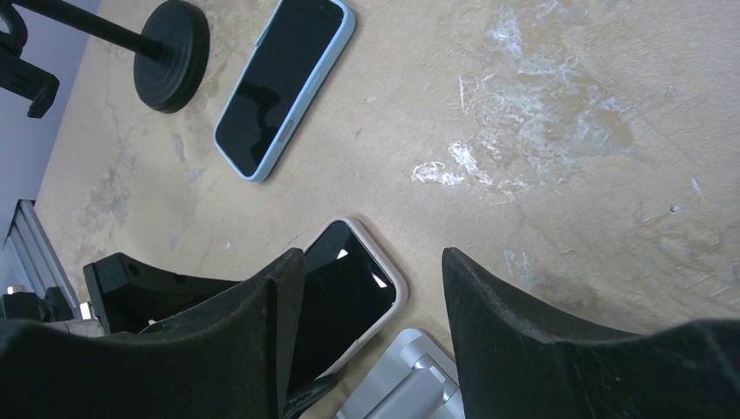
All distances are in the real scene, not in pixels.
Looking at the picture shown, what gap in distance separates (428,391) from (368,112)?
177 millimetres

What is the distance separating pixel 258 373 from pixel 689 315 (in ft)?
0.59

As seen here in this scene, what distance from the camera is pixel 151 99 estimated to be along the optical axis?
0.38 meters

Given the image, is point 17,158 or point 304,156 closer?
point 304,156

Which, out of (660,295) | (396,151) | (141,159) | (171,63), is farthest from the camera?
(141,159)

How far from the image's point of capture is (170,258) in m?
0.37

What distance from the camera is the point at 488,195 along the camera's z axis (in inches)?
8.39

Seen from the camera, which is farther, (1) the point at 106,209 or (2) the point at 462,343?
(1) the point at 106,209

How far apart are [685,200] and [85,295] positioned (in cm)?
59.1

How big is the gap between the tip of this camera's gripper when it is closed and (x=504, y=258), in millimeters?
91

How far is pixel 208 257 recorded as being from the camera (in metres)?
0.34

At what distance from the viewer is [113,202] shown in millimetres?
441

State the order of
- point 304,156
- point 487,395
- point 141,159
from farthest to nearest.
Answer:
point 141,159 → point 304,156 → point 487,395

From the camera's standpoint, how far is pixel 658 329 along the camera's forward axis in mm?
169

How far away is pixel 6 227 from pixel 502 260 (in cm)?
76.6

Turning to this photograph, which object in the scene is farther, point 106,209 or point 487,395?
point 106,209

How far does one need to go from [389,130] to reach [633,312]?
168mm

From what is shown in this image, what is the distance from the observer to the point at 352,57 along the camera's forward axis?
0.27m

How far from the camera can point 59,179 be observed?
0.53 meters

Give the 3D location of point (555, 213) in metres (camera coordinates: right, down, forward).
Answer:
(0.092, -0.001, 0.194)

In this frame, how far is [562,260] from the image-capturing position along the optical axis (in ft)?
0.63

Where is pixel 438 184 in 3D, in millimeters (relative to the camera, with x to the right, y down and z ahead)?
(37, -19, 229)

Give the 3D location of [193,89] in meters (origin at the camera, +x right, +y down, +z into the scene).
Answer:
(-0.178, -0.122, 0.364)

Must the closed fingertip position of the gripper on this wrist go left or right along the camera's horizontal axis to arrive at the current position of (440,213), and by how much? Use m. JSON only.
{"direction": "right", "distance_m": 0.039}

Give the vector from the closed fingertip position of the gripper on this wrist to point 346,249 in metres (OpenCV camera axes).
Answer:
(-0.019, 0.007, 0.100)

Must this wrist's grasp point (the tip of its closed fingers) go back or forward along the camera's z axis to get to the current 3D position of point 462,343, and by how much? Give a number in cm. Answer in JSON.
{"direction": "back", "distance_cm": 3.6}

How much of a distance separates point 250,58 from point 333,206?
5.79 inches
